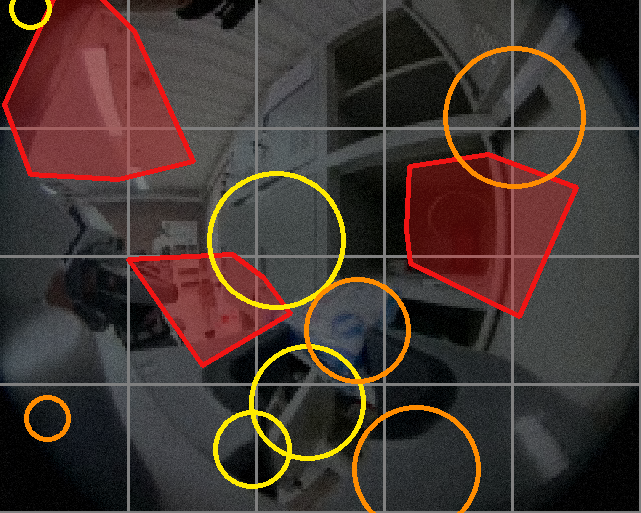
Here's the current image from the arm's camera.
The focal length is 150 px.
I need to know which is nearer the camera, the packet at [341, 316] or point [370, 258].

packet at [341, 316]

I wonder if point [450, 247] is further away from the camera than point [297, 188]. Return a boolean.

true

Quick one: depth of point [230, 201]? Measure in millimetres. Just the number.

597

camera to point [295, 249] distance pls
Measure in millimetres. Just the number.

332

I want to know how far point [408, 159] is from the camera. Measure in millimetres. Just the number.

195

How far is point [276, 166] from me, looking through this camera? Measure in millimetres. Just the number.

360

